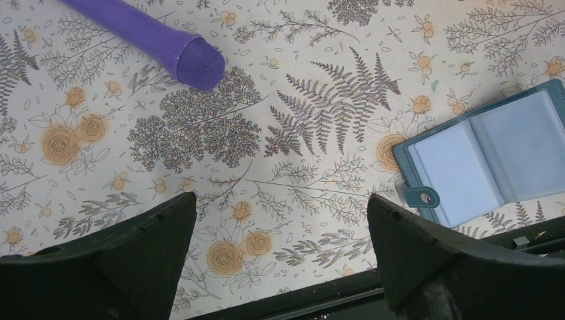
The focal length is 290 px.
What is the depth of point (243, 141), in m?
0.305
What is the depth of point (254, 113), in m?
0.304
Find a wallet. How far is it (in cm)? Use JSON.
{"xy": [483, 163], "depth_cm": 28.6}
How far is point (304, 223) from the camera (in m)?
0.307
